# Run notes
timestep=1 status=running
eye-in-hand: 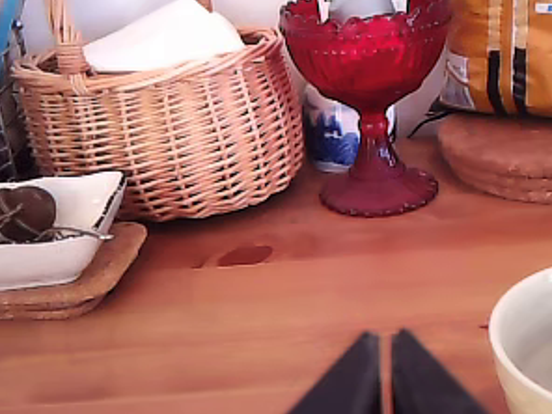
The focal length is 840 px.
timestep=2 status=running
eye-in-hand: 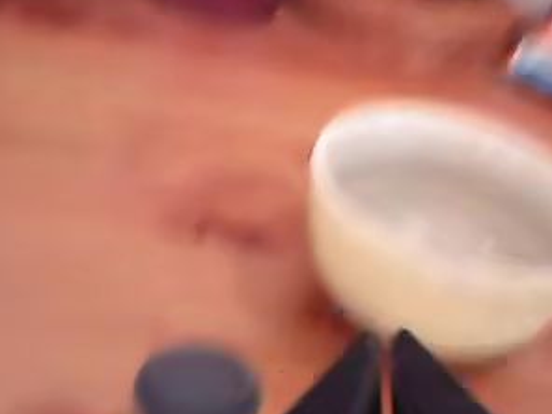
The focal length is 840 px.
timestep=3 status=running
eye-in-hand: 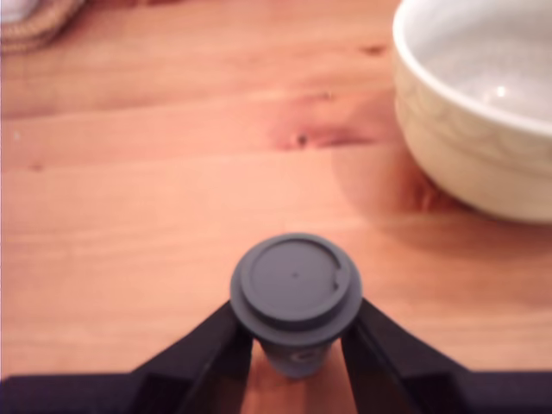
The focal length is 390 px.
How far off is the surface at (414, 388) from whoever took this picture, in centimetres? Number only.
7.0
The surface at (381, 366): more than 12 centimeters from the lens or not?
No
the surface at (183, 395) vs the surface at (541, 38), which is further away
surface at (541, 38)
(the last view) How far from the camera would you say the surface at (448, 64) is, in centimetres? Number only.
18.4
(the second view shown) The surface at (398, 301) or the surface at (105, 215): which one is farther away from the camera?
surface at (105, 215)
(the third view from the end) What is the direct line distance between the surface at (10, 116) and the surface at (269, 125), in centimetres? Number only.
21.5
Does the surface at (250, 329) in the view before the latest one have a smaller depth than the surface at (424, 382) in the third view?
No
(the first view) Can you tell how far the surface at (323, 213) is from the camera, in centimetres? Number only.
62.0
